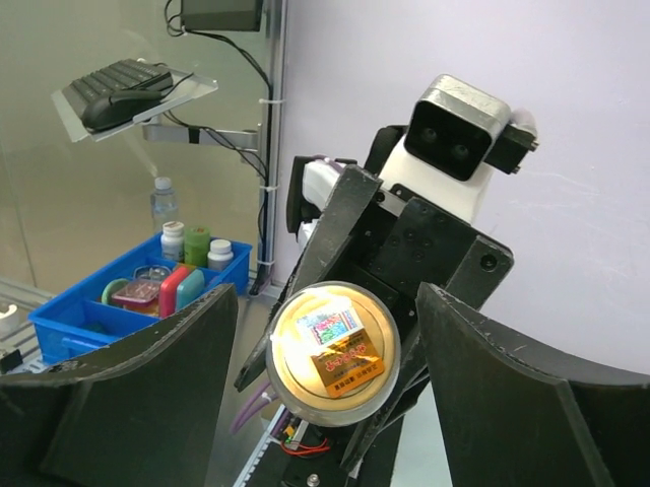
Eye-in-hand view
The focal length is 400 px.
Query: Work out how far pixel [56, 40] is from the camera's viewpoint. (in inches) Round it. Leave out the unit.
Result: 32
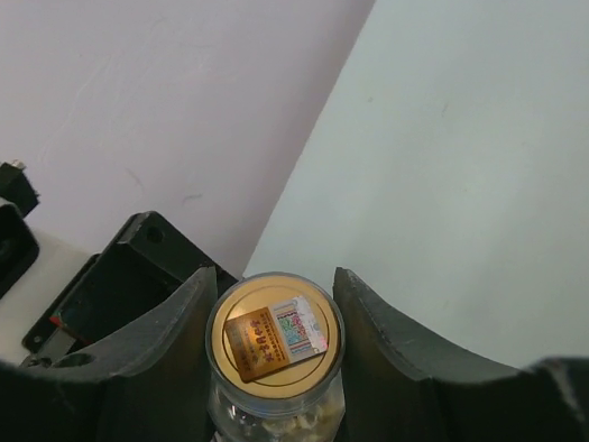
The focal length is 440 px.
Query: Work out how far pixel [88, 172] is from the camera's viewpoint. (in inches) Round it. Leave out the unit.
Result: 24
